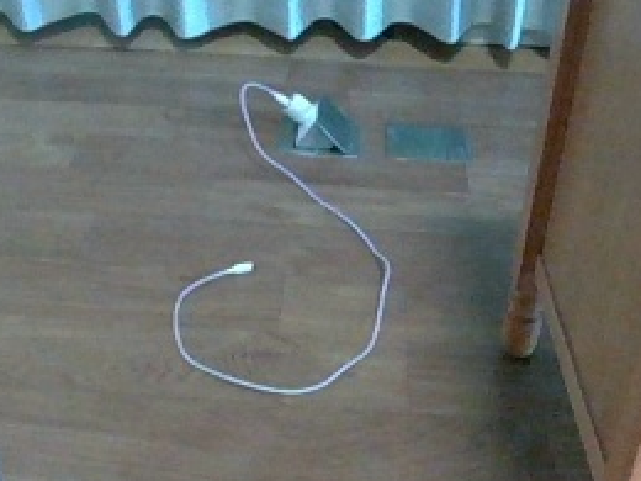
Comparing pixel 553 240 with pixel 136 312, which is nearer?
pixel 553 240

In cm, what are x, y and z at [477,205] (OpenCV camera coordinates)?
(20.4, -4.4, 129.4)

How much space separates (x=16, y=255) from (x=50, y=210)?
0.11 m

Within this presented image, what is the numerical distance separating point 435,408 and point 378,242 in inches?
12.07

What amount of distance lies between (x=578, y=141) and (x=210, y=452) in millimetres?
416

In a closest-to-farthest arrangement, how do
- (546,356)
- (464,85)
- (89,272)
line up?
1. (546,356)
2. (89,272)
3. (464,85)

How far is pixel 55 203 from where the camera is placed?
125.1cm

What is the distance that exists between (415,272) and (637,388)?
58.0cm

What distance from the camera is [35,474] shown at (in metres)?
0.84

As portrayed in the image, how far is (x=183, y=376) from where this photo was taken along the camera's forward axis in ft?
3.17

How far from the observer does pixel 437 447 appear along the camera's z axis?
89.2 centimetres

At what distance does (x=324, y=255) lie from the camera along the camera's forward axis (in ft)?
3.85

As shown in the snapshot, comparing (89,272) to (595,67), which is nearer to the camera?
(595,67)

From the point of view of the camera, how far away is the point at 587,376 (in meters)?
0.73

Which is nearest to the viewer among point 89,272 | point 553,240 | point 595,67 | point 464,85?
point 595,67

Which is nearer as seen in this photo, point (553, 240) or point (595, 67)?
point (595, 67)

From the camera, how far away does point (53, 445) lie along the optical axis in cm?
87.5

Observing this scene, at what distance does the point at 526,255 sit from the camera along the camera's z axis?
0.95 m

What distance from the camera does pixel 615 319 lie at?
0.66 m

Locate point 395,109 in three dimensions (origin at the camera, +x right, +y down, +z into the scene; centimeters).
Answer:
(11.7, -20.3, 155.8)

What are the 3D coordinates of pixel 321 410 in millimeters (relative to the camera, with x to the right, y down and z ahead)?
(1, 162, 930)

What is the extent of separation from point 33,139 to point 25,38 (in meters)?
0.42

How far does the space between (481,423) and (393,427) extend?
0.279 ft
